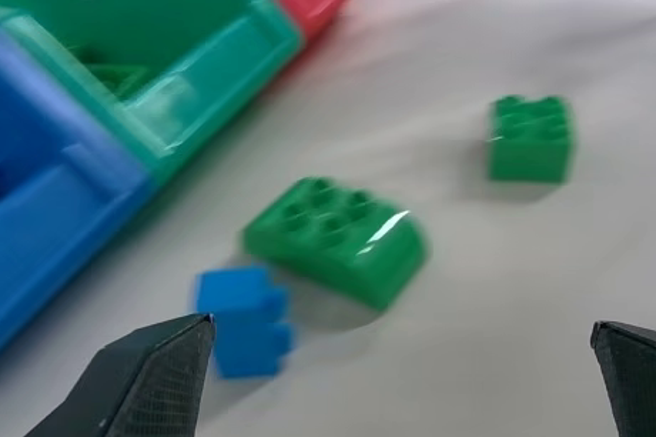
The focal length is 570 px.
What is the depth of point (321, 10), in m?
0.275
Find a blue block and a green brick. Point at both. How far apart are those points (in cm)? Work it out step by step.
Blue block: pixel (246, 306), depth ≈ 14.8 cm
Green brick: pixel (341, 236), depth ≈ 17.7 cm
Gap across the image ≈ 3.2 cm
Depth gap = 17.7 − 14.8 = 2.9 cm
Distance = √(gap across the image² + depth gap²) = √(3.2² + 2.9²) = 4.3 cm
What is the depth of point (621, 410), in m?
0.093
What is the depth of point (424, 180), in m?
0.225
